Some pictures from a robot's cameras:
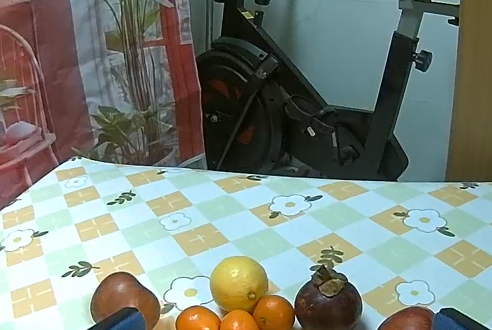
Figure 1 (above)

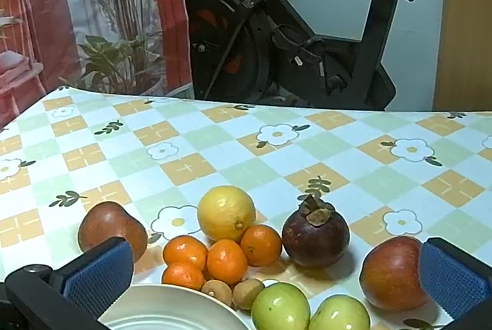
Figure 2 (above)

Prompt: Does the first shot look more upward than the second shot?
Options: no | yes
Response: yes

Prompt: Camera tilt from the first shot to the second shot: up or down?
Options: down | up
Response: down

